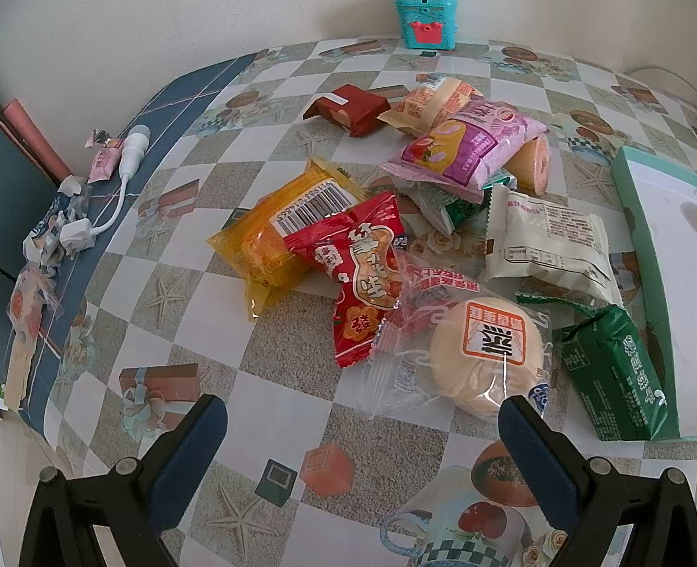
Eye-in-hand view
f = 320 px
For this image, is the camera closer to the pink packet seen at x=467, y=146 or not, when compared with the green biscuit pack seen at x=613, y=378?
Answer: Nope
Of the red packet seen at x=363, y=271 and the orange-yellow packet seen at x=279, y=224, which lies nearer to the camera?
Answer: The red packet
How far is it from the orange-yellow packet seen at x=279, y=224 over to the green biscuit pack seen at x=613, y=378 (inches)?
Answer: 7.7 in
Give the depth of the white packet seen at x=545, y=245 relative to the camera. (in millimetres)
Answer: 140 mm
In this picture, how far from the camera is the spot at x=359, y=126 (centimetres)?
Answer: 25.4 cm
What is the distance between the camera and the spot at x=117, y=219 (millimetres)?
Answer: 313 mm
